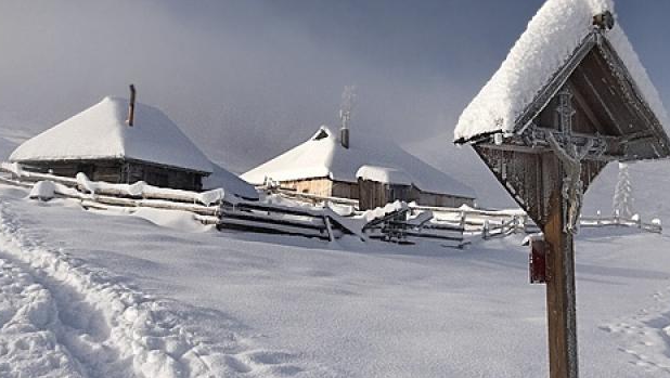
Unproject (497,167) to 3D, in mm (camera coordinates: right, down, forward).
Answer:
(1212, -163, 4080)

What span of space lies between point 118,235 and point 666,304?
11.6m

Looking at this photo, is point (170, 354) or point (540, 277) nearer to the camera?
point (540, 277)

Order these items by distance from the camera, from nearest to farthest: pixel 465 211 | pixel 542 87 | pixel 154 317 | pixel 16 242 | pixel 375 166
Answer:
pixel 542 87, pixel 154 317, pixel 16 242, pixel 465 211, pixel 375 166

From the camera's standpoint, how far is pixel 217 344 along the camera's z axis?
5776mm

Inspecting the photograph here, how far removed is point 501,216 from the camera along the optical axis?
27.5 meters

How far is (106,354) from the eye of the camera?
546cm

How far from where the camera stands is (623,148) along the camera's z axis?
4764 millimetres

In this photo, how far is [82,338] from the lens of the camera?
577cm

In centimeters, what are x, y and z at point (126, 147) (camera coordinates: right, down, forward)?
(-900, -178, 2347)

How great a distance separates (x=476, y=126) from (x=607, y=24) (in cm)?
125

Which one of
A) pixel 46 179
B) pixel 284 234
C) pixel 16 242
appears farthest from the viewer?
pixel 46 179

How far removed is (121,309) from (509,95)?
5.31 m

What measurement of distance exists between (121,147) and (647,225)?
3333 cm

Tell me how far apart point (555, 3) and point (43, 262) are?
28.3 ft

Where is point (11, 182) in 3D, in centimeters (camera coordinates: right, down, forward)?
(-1274, -26, 2144)

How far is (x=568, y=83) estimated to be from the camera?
428 cm

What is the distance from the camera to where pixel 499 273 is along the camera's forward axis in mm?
14536

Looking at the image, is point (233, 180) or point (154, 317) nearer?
point (154, 317)

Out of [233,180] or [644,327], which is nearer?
[644,327]

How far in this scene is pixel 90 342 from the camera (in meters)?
5.69

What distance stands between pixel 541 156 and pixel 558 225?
0.59m

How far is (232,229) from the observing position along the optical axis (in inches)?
604
